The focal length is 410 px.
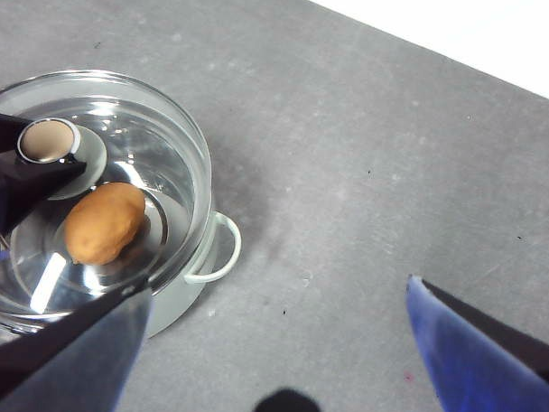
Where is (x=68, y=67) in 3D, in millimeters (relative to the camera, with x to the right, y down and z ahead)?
(-306, -206, 613)

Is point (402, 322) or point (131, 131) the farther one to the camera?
point (402, 322)

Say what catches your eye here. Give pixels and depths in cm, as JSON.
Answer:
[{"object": "potato", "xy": [105, 223], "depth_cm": 40.4}]

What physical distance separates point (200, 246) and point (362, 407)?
0.844 feet

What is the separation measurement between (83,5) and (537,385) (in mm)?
785

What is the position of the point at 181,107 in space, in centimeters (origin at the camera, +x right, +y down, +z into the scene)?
(-9.4, -9.9, 41.4)

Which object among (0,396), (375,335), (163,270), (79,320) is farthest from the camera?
(375,335)

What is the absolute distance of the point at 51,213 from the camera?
450mm

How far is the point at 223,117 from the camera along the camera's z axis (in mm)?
601

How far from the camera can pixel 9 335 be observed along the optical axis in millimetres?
452

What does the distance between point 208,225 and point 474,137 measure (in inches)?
18.17

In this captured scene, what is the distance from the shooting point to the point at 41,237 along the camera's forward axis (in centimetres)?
45.1

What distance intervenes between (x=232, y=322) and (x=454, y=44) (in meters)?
0.579

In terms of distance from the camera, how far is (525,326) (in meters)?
0.506

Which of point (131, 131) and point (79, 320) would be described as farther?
point (131, 131)

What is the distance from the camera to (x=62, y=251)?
0.446 meters

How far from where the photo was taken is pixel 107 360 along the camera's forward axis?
0.329 ft

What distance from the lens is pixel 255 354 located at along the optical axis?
0.463 meters
